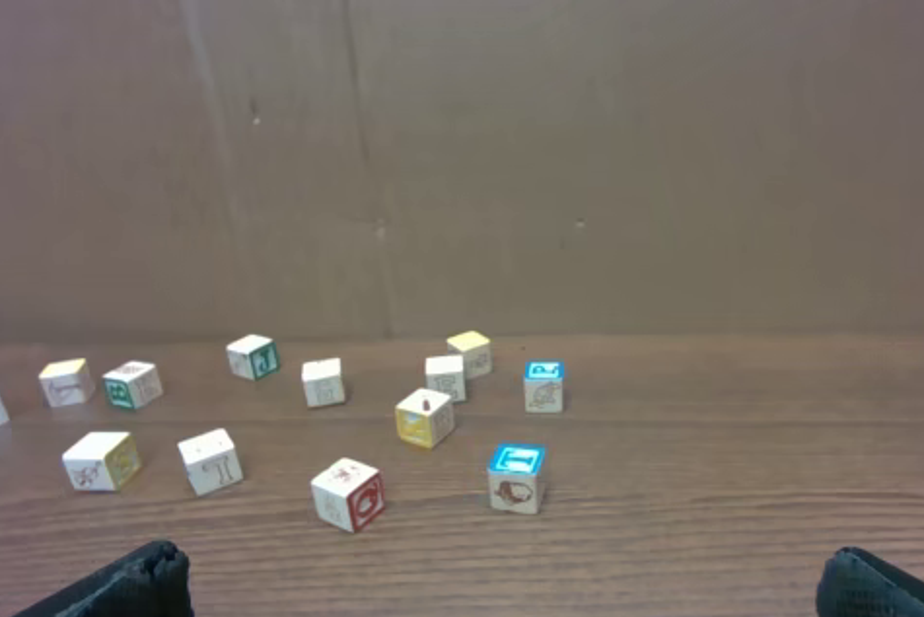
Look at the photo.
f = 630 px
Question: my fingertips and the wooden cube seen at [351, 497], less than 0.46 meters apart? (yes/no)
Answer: Yes

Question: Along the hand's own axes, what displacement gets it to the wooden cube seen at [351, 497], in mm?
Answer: 101 millimeters left, then 164 millimeters down, then 231 millimeters forward

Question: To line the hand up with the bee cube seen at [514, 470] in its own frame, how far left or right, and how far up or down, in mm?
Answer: 5 millimeters left, then 156 millimeters down

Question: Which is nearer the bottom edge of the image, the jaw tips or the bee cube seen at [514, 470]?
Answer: The jaw tips

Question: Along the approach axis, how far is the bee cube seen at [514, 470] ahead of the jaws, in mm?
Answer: Around 247 millimeters

